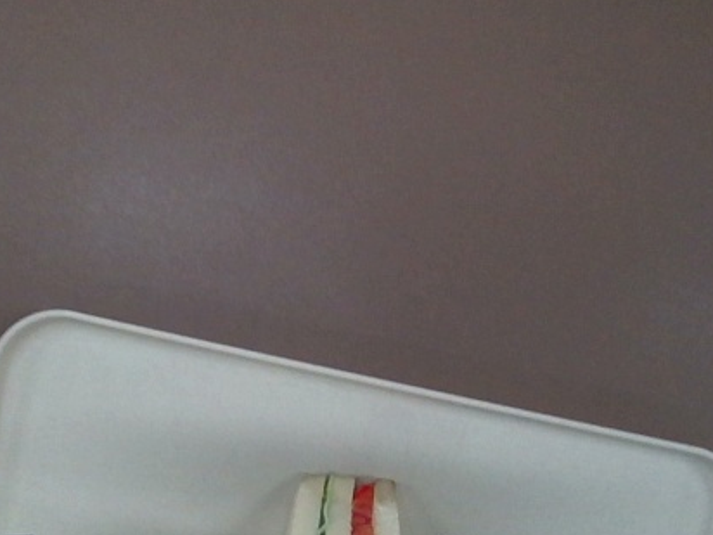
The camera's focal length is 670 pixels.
- point x=405, y=255 z distance from camera: 13.3 inches.
- the tray located at x=130, y=444 range from camera: 12.3 inches.
- point x=360, y=305 camera distance: 13.1 inches.
- point x=504, y=135 camera range: 13.7 inches.
